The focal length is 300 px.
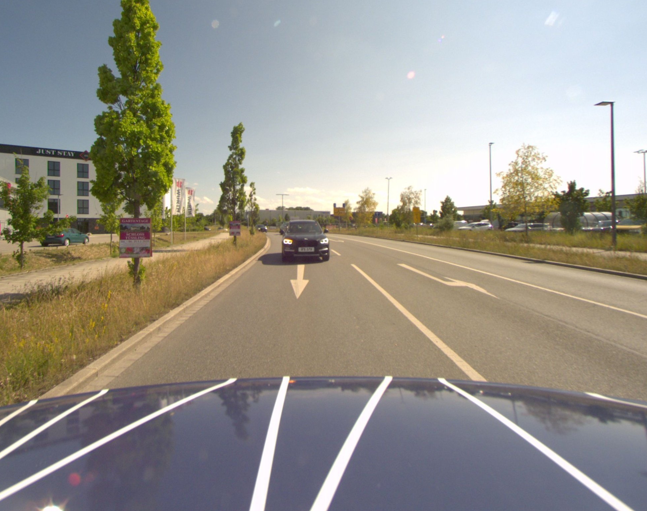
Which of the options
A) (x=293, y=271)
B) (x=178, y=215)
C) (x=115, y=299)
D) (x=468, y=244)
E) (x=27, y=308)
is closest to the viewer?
(x=27, y=308)

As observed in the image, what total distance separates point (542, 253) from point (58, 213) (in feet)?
206

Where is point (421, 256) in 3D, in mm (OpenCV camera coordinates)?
(4417, -6, 14843)

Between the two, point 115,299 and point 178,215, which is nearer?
point 115,299

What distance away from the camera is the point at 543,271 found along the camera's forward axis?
11.1 m

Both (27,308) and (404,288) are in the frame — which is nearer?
(27,308)

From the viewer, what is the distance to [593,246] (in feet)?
57.6

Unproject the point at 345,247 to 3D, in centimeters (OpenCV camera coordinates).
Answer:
(119, -57, 1933)

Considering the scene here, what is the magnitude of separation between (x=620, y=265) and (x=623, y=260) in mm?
959

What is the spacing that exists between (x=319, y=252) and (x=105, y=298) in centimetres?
758

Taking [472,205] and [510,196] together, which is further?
[472,205]

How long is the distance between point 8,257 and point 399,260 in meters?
20.3

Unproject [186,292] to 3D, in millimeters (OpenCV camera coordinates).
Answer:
(-3044, 813, 6418)

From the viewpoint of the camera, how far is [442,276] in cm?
954

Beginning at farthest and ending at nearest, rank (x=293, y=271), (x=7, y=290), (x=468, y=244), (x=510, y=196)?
(x=510, y=196)
(x=468, y=244)
(x=293, y=271)
(x=7, y=290)

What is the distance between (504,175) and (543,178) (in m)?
2.42

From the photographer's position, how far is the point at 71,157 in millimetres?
45499

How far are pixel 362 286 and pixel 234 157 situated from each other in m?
12.5

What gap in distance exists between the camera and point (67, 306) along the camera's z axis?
5.14 m

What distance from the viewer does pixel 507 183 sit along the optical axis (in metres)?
24.3

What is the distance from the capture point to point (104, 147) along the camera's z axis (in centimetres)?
523

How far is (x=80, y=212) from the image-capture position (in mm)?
47404

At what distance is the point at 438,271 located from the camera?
10405 mm
